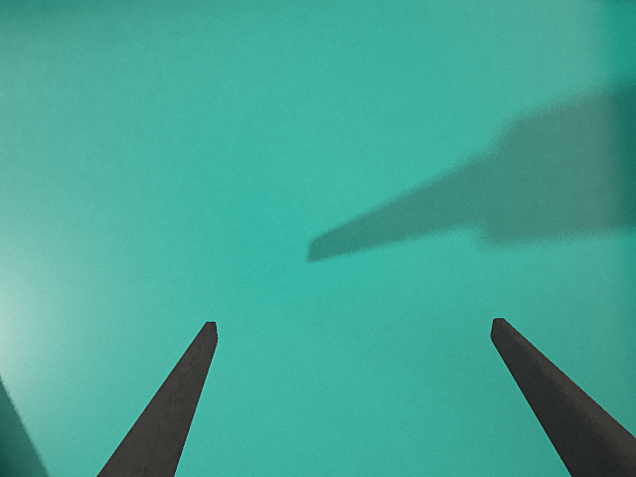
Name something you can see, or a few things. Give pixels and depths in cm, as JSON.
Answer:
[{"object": "tray", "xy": [313, 228], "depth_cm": 14.2}]

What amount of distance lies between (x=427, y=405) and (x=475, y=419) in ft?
0.077

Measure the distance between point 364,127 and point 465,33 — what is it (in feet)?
0.160

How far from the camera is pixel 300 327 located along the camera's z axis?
147 mm

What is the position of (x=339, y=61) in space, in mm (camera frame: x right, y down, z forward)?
(7, -60, 134)

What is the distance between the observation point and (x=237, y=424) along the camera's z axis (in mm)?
149

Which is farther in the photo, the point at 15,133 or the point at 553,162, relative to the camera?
the point at 553,162

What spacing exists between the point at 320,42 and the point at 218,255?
0.261 ft

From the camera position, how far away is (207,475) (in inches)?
5.91

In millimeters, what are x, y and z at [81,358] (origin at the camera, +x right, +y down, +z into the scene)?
(-80, 41, 135)

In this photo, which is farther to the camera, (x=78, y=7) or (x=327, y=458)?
(x=327, y=458)

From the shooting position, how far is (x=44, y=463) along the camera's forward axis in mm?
139

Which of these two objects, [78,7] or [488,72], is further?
[488,72]

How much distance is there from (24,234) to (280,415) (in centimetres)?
10.8

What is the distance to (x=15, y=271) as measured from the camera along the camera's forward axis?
127 millimetres

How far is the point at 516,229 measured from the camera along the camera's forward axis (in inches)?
6.12

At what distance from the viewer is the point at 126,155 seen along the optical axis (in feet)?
0.418

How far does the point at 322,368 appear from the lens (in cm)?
15.1
